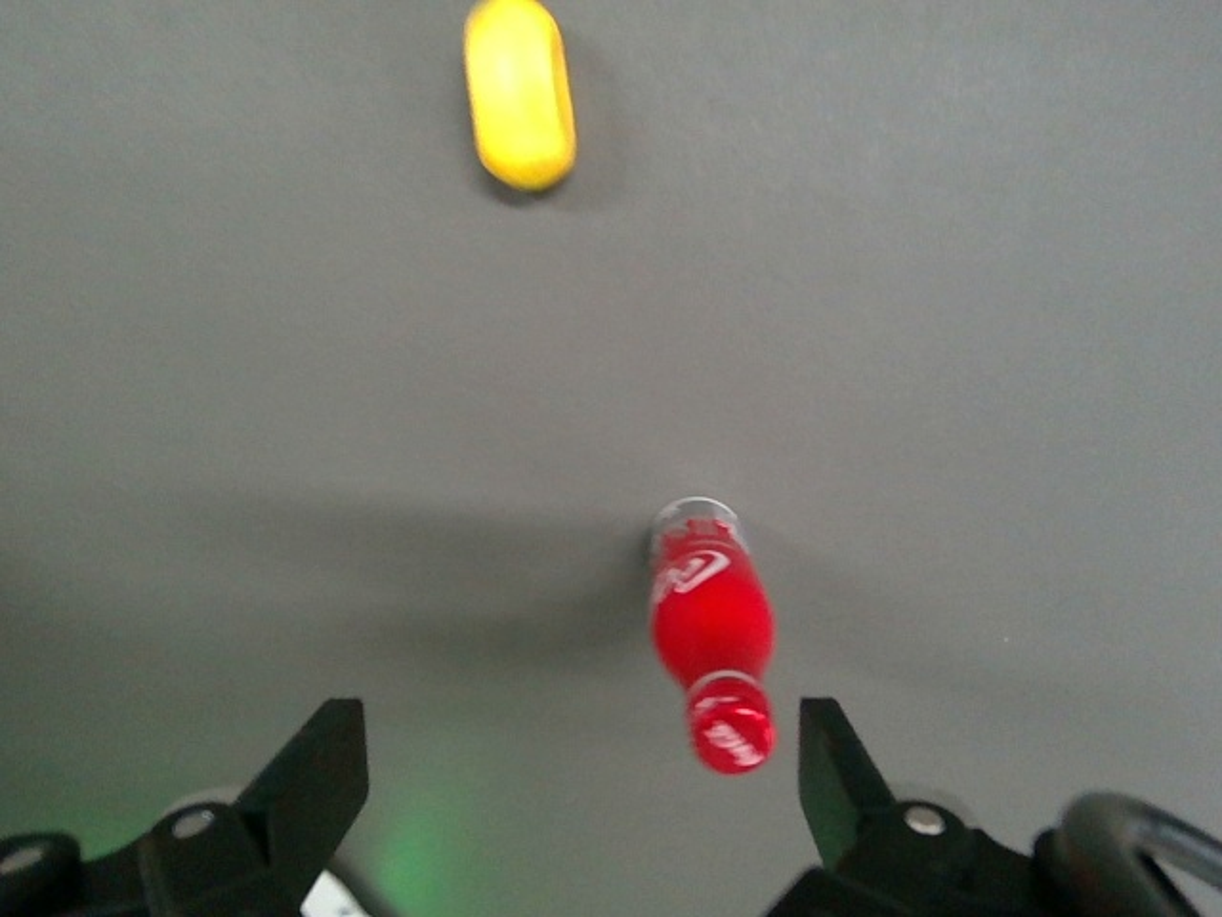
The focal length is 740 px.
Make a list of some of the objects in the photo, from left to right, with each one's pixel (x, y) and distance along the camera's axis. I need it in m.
yellow capsule-shaped object: [514, 56], 0.319 m
red bottle: [713, 627], 0.270 m

